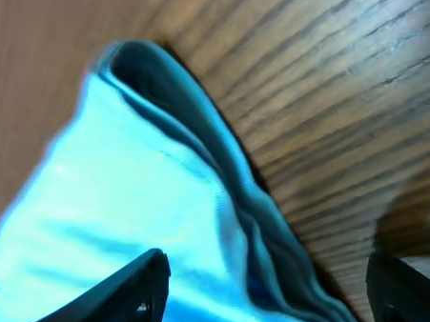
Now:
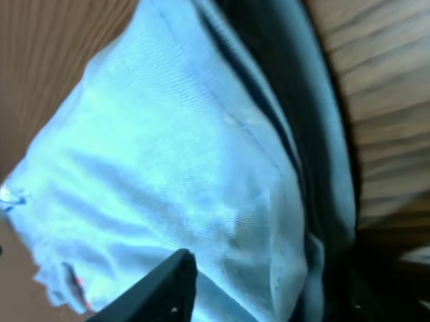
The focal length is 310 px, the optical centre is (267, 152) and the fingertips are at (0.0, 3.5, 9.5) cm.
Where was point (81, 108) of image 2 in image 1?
[45, 179]
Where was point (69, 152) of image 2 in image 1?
[37, 224]
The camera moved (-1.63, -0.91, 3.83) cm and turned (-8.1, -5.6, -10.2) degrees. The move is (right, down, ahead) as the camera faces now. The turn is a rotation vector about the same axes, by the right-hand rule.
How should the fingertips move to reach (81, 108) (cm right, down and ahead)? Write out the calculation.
In image 1: (45, 179)
Lens distortion: small, but there's too little parallax to triangulate reliably
Depth ≈ 15.4 cm
Right of the camera = (x - centre x) × depth / focal length = (81 - 267) × 15.4 / 310 = -9.2 cm
Down from the camera = (y - centre y) × depth / focal length = (108 - 152) × 15.4 / 310 = -2.2 cm
Offset = (right, down, depth) - fingertips = (-9.2, -2.2, 15.4) - (0.0, 3.5, 9.5) = (-9.2, -5.7, 5.9) cm
Between the fingers? no
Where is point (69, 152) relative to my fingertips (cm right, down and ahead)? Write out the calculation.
In image 1: (37, 224)
Lens distortion: small, but there's too little parallax to triangulate reliably
Depth ≈ 18.8 cm
Right of the camera = (x - centre x) × depth / focal length = (69 - 267) × 18.8 / 310 = -12.0 cm
Down from the camera = (y - centre y) × depth / focal length = (152 - 152) × 18.8 / 310 = 0.0 cm
Offset = (right, down, depth) - fingertips = (-12.0, 0.0, 18.8) - (0.0, 3.5, 9.5) = (-12.0, -3.5, 9.3) cm
Between the fingers? no
